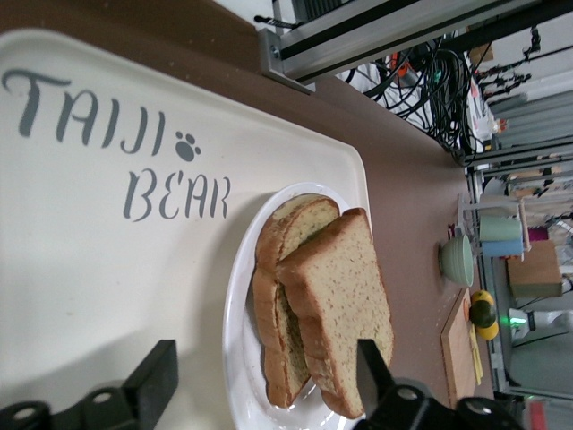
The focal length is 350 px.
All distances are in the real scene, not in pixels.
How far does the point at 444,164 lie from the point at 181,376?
0.982 metres

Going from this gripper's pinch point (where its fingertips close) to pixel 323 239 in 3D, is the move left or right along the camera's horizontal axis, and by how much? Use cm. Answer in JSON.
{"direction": "right", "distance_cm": 3.5}

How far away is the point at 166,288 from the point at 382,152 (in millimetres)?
440

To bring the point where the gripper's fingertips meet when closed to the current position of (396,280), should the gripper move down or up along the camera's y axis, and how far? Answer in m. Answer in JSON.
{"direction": "down", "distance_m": 0.033}

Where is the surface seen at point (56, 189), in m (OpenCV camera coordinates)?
(-0.107, -0.014, 0.158)

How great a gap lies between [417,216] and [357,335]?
1.589 feet

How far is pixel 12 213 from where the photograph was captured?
0.143 metres

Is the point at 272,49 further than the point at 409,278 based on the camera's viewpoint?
No

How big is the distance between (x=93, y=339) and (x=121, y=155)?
95mm

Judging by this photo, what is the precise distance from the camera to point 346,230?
0.264 metres

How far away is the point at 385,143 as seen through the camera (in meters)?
0.570

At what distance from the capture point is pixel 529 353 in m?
2.248

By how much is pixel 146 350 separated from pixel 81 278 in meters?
0.052

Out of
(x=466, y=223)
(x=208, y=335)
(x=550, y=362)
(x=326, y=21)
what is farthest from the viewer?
(x=550, y=362)

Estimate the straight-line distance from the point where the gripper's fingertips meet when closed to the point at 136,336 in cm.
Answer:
7.2

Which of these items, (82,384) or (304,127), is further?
(304,127)

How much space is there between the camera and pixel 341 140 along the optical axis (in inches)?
16.93

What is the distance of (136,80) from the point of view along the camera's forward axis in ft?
0.657

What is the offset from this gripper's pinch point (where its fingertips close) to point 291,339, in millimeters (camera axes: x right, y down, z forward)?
(12, 20, 73)

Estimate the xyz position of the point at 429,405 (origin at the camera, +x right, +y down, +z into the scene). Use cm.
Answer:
(4.3, 5.7, 10.5)

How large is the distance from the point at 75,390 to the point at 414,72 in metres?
0.761

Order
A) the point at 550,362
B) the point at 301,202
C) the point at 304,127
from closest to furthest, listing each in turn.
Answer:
the point at 301,202 → the point at 304,127 → the point at 550,362

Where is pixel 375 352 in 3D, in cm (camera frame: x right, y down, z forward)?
(3.4, 5.3, 13.7)

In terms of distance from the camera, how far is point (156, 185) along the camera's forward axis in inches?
7.96

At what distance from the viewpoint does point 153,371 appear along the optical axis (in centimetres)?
12.7

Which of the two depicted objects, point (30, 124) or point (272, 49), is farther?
point (272, 49)

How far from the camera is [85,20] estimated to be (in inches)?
7.09
